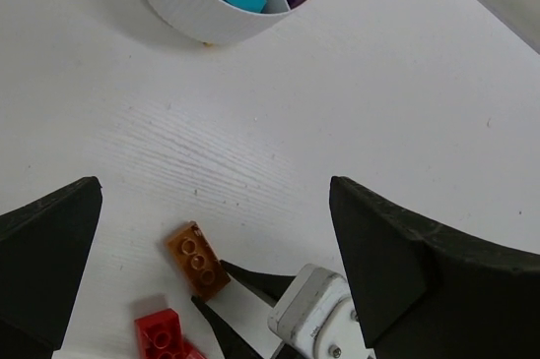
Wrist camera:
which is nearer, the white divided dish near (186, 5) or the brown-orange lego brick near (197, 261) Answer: white divided dish
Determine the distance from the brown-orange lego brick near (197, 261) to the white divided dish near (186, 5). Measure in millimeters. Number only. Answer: 212
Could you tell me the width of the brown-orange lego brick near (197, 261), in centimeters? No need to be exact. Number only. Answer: 3
